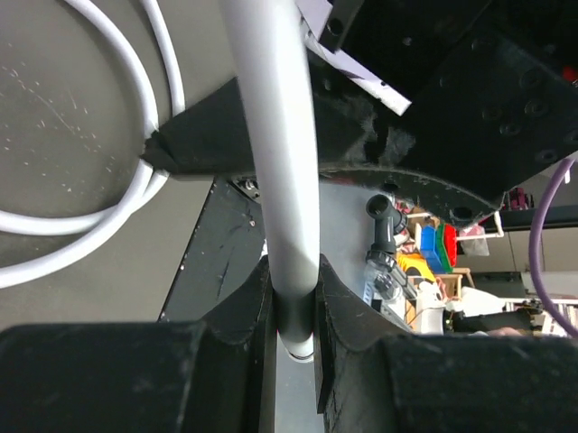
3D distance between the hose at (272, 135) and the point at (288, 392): 53 cm
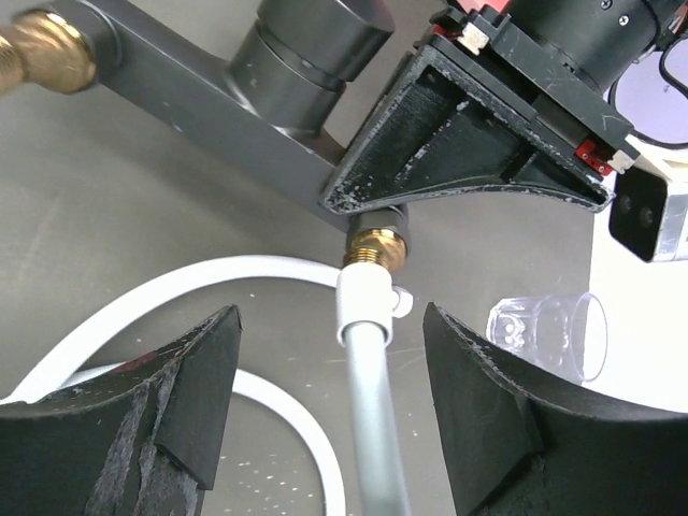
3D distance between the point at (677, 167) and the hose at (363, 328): 16 cm
